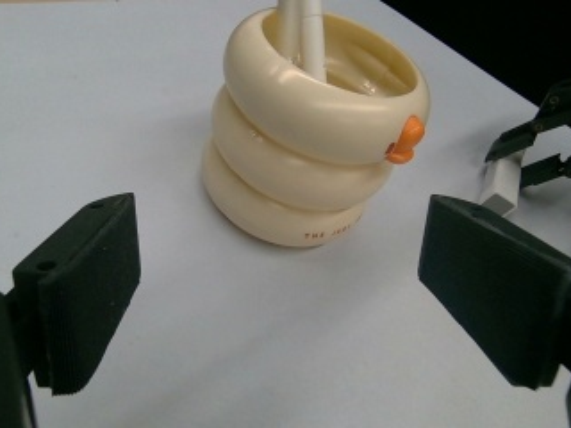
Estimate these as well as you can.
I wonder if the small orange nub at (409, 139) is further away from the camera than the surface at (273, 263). no
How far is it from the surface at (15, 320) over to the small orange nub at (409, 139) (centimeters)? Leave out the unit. 15.5
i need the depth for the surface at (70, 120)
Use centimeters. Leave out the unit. 23.4
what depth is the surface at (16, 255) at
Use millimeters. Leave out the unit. 168
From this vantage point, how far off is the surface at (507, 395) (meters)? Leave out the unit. 0.211
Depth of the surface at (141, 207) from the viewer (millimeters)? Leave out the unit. 209
